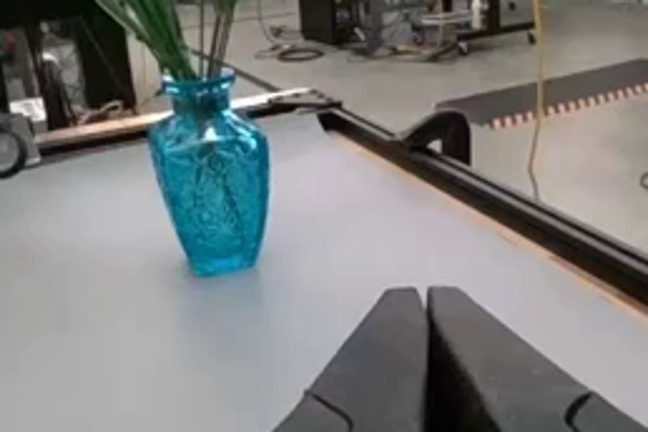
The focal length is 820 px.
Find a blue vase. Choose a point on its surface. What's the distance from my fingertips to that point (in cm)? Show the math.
Where the fingertips would meet: at (427, 327), depth ≈ 10.9 cm
Blue vase: at (212, 146), depth ≈ 51.9 cm
Forward = object depth - fingertip depth = 51.9 - 10.9 = 41.0 cm
Right of the fingertips ≈ -9.7 cm
Down from the fingertips ≈ -4.5 cm
Total distance = √(forward² + right² + down²) = √(41.0² + (-9.7)² + (-4.5)²) = 42.4 cm
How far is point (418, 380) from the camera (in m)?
0.08
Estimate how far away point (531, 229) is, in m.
0.58
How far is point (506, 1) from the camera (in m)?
6.23
